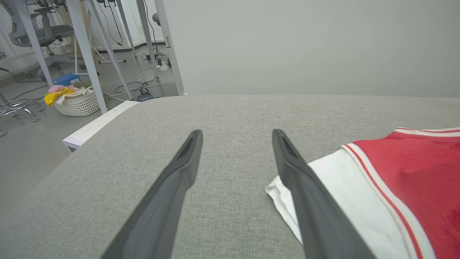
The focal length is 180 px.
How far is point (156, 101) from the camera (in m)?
0.44
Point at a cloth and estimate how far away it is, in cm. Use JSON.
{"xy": [51, 96], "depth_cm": 102.7}
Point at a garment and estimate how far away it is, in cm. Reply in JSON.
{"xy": [406, 164], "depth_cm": 19.8}
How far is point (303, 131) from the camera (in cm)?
27.1
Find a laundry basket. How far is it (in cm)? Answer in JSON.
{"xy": [80, 105], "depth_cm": 109.8}
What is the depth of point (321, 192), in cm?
6.4
